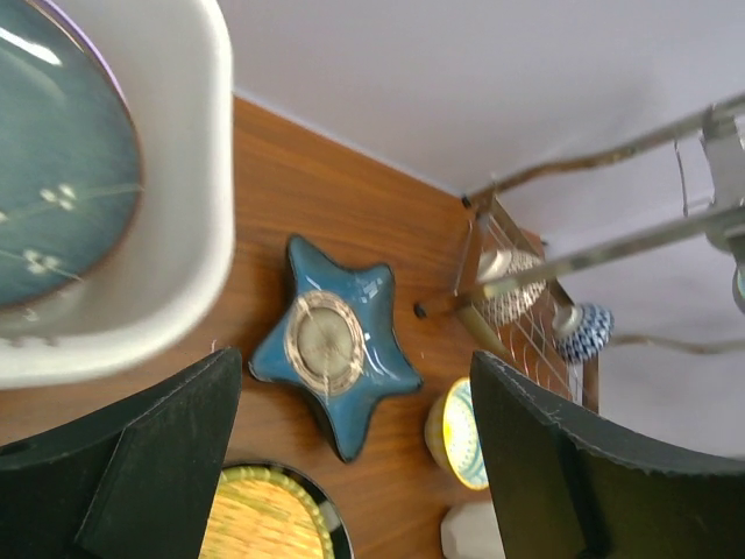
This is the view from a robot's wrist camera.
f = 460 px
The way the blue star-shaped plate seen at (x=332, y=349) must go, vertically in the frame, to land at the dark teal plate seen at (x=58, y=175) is up.
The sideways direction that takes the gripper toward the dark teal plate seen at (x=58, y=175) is left.
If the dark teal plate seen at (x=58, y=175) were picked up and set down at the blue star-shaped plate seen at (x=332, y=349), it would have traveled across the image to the right.
